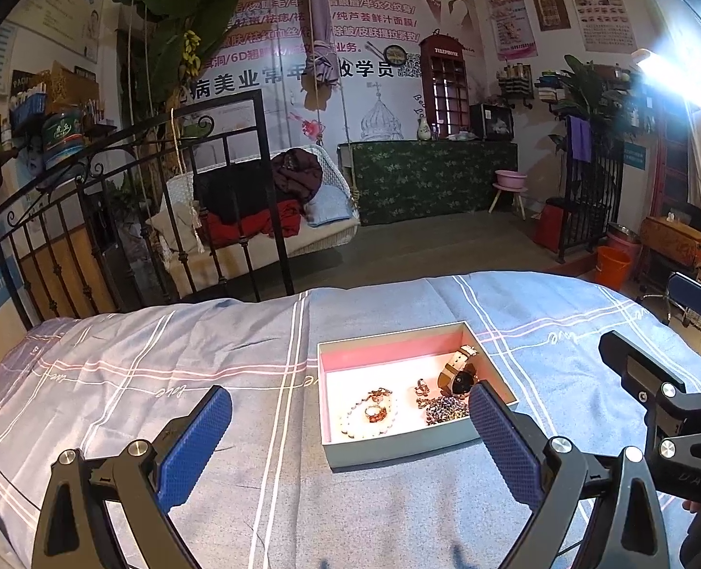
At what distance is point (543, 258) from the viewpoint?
173.5cm

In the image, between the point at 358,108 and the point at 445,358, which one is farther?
the point at 358,108

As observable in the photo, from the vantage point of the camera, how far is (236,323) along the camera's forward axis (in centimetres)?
52.8

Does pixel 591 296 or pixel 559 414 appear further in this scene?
pixel 591 296

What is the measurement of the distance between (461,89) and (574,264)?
2284 millimetres

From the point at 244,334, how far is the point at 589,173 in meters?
2.23

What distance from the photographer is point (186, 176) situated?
1604mm

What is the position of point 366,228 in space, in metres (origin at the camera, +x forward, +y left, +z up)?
(2.559, -0.139, 0.489)

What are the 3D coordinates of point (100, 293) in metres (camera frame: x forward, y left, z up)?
(0.838, 0.954, -0.019)

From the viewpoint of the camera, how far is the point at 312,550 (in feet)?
0.57

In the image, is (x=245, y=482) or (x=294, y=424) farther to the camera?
(x=294, y=424)

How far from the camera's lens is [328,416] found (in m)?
0.31

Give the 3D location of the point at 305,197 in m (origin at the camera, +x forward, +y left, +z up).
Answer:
(1.664, 0.263, 0.507)

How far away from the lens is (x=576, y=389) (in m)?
0.29

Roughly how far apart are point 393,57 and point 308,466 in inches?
130.17

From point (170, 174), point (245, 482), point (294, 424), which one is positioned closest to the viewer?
point (245, 482)

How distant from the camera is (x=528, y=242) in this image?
2.00 meters

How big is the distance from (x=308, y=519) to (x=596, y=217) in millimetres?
2632

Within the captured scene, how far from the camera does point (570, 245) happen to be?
1649mm

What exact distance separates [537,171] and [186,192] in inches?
125.78

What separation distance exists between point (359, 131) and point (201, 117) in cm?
148.3

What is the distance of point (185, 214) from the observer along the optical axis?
59.60 inches

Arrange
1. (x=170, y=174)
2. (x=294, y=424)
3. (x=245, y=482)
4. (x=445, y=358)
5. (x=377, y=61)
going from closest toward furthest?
(x=245, y=482) → (x=294, y=424) → (x=445, y=358) → (x=170, y=174) → (x=377, y=61)
